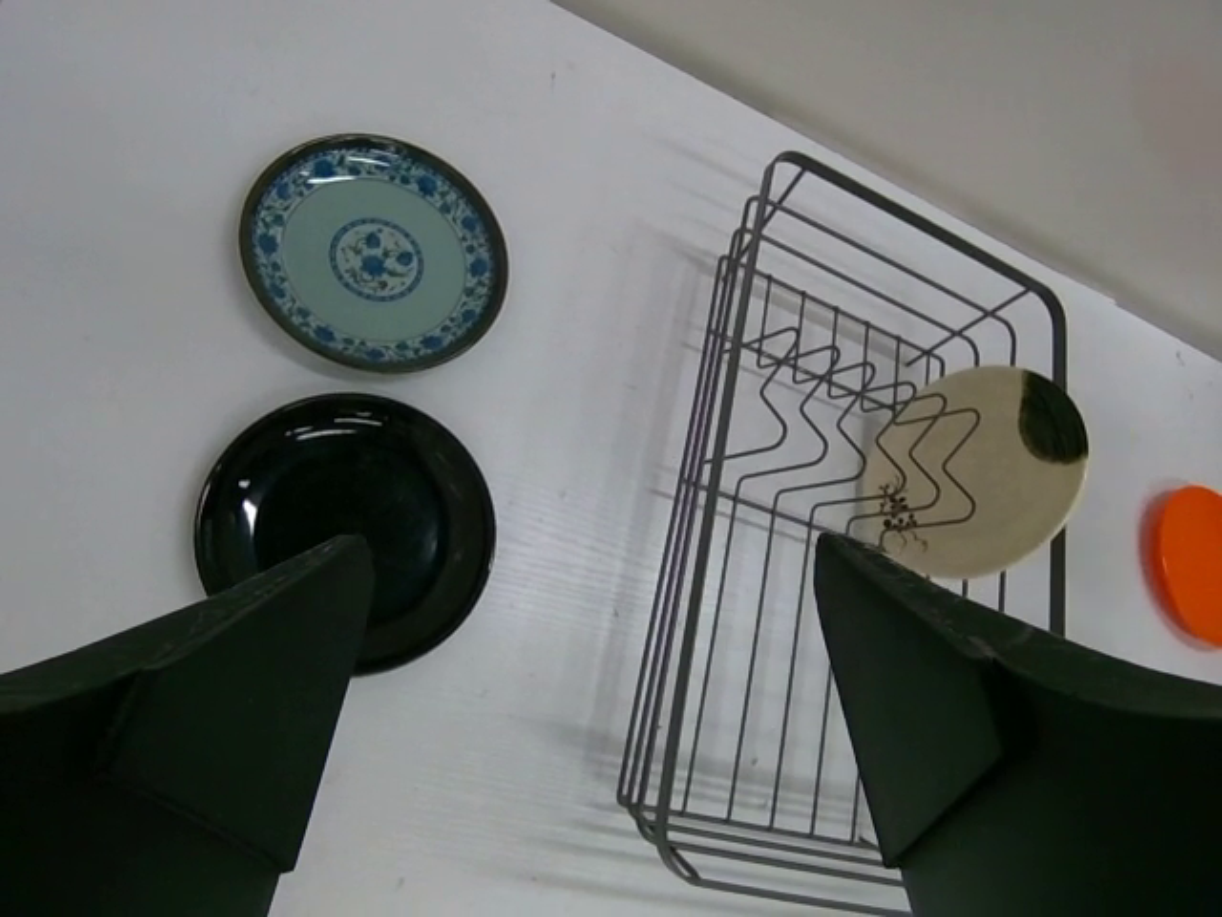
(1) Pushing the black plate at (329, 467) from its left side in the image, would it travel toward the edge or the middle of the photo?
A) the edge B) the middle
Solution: B
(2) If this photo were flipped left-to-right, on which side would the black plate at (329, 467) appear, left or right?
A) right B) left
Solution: A
